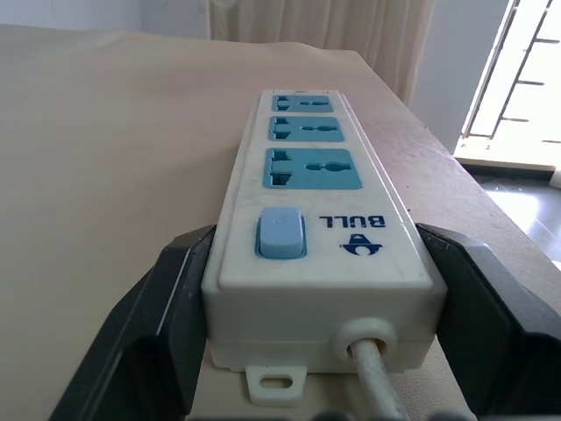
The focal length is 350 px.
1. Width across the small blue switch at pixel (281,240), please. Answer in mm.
11 millimeters
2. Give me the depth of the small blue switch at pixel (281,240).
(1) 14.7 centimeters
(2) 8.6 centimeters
2
